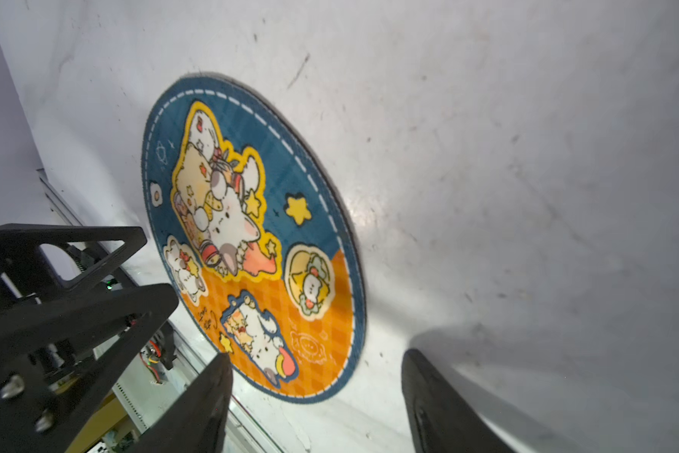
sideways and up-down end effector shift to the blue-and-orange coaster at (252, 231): Left: 3.1 centimeters and up: 2.8 centimeters.
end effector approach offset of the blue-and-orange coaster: 4.6 centimeters.
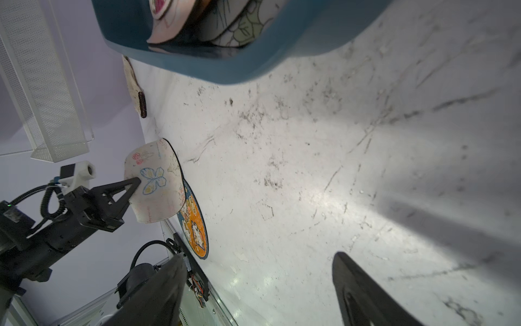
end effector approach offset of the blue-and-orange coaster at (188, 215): 23.7 centimeters.
